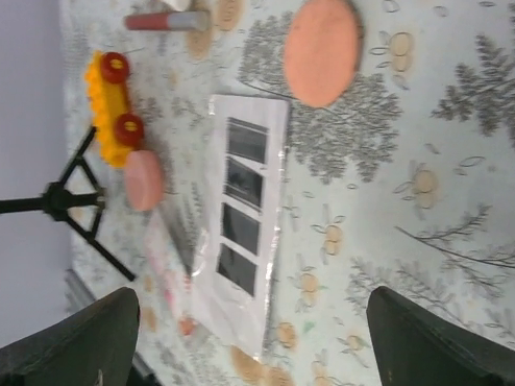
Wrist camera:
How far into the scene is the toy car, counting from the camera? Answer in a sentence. From the lens, the toy car is about 40.8 cm away.
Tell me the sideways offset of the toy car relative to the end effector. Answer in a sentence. For the fingers to line up with the toy car, the hand should shift 12.5 cm to the left.
